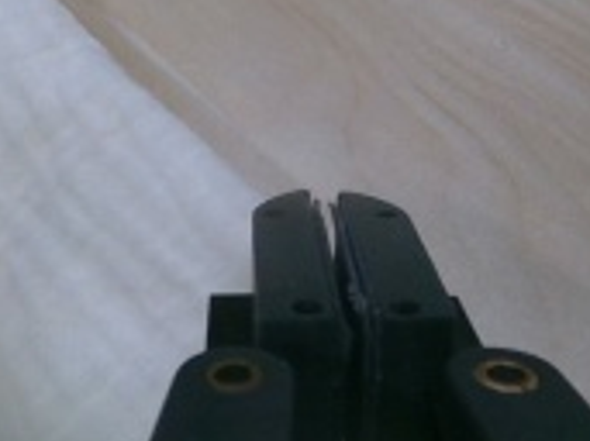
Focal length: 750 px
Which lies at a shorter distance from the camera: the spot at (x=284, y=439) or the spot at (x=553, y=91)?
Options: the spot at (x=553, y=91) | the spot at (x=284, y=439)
the spot at (x=284, y=439)

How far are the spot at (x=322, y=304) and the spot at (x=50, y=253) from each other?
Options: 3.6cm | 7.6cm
7.6cm

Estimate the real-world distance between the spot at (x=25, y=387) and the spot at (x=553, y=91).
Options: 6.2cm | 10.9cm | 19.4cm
10.9cm

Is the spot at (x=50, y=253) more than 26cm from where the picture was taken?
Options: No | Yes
No

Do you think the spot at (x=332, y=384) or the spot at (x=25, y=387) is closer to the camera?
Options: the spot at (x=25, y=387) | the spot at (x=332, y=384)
the spot at (x=332, y=384)

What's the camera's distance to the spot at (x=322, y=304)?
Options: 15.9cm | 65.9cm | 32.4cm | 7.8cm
7.8cm

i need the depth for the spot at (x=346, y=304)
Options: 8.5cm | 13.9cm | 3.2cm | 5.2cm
8.5cm

